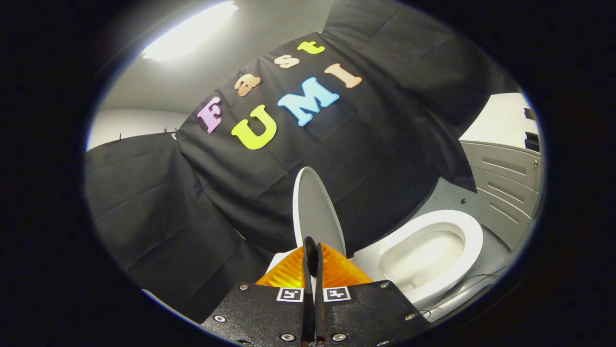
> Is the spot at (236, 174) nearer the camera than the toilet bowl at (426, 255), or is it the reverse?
The toilet bowl at (426, 255).
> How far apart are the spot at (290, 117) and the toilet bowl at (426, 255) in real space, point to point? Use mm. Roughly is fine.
1080mm.
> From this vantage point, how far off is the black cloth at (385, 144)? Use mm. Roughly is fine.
979mm.
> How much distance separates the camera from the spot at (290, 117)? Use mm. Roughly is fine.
961mm.
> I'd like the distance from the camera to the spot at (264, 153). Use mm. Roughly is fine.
988mm.
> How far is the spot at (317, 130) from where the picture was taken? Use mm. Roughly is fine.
969mm.
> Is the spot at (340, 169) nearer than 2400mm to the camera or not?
Yep.
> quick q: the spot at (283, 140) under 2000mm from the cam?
Yep.
